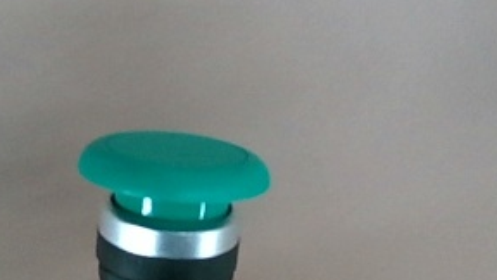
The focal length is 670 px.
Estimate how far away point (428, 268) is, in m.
0.372
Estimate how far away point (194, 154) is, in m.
0.143
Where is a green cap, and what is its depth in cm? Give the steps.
Location: (171, 178)
Edges: (90, 180), (268, 180)
Span in the image = 268 - 90 = 178 px
True span: about 3.7 cm
Distance = focal length * true span / span in the image = 670 * 3.7 / 178 = 13.9 cm
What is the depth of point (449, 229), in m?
0.364
